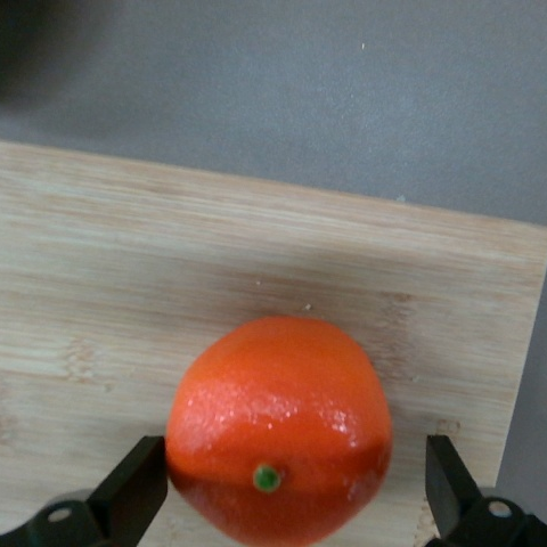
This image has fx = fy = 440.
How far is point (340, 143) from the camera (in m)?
0.179
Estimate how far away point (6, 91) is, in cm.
17.3
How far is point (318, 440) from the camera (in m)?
0.124
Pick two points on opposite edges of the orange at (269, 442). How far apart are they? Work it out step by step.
Real size ≈ 7.1 cm
Edge pixels: (196, 509), (365, 355)
Apparent size = √((365 − 196)² + (509 − 355)²) = 229 px
